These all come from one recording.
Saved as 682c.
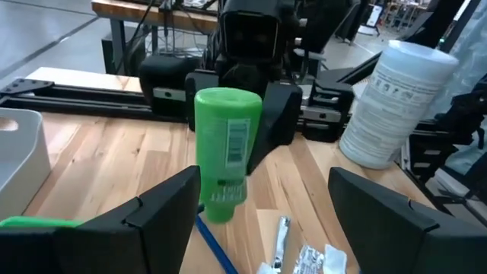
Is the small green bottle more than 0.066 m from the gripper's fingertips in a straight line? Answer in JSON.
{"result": false}

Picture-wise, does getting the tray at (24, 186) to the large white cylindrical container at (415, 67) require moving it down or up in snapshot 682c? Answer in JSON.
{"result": "up"}

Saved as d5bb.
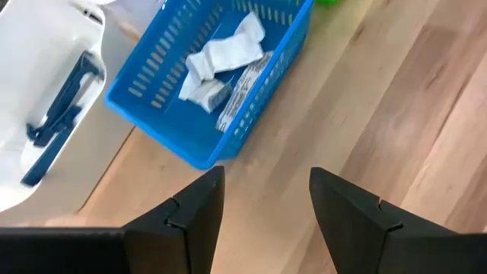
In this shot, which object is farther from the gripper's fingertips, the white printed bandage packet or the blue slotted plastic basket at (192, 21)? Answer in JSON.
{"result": "blue slotted plastic basket"}

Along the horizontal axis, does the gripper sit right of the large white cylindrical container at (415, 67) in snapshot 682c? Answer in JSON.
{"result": false}

